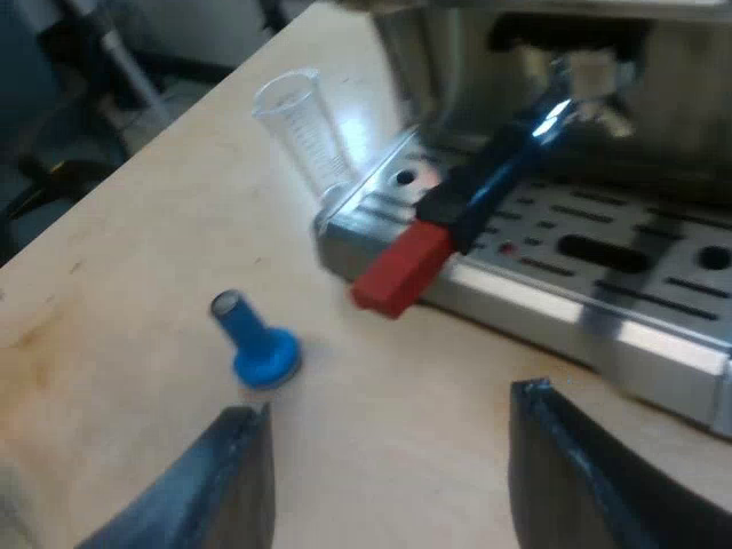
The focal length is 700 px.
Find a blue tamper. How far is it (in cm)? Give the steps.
Pixel: (261, 349)
Opposite edges: (241, 294), (278, 385)
Apparent span = √((278 - 241)² + (385 - 294)²) = 98 px
Actual span ≈ 7.2 cm
Distance from the camera = focal length × actual span / apparent span = 700 × 7.2 / 98 = 51.4 cm
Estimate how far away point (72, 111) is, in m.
1.442
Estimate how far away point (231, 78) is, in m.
0.869
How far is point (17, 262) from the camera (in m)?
0.735
